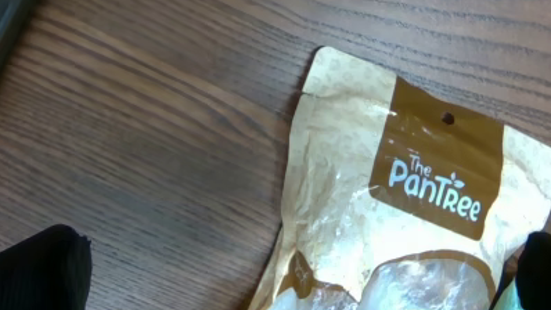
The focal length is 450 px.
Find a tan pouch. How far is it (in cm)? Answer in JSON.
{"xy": [421, 183], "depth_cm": 21.6}
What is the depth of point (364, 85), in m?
0.227
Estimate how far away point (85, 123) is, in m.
0.228
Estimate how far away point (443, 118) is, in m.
0.234
